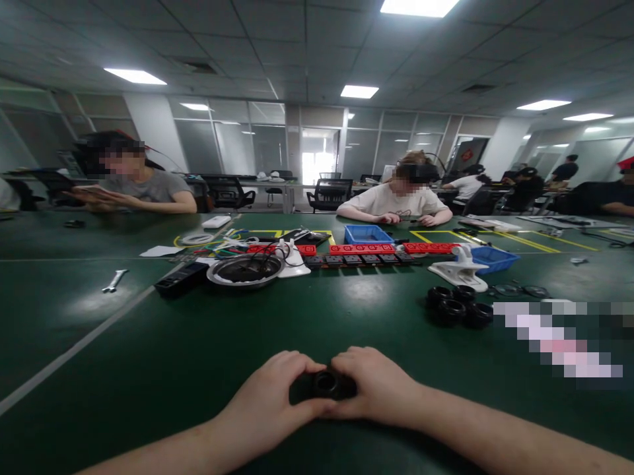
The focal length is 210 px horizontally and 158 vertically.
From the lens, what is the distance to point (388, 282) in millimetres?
492

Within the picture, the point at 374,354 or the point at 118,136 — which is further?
the point at 118,136

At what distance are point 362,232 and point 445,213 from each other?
62.1cm

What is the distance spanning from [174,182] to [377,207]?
113.5 cm

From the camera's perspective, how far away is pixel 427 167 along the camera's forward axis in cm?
94.2

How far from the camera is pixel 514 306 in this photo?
553 millimetres

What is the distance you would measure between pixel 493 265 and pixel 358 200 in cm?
74.0

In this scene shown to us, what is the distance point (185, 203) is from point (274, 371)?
1.243 metres

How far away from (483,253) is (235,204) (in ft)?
8.912

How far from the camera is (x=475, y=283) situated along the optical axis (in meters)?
0.472

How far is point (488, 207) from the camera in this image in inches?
116.02

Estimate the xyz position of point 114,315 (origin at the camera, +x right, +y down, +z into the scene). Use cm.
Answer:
(-35.2, 18.2, 37.6)

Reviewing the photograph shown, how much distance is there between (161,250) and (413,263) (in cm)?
76.0

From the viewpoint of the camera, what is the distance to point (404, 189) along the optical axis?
104.4 centimetres

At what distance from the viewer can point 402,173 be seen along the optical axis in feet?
3.367

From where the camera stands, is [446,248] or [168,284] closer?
[168,284]

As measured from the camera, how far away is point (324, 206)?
265.5 cm

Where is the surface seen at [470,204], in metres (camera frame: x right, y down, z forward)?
(2.054, -0.573, 2.629)

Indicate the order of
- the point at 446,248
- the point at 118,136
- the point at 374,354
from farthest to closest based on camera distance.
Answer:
the point at 118,136
the point at 446,248
the point at 374,354

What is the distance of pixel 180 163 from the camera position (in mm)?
5337

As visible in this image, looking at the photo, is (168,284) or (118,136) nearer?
(168,284)

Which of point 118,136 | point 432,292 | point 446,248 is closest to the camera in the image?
point 432,292

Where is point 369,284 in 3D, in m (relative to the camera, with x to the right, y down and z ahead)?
(0.127, 0.150, 0.479)
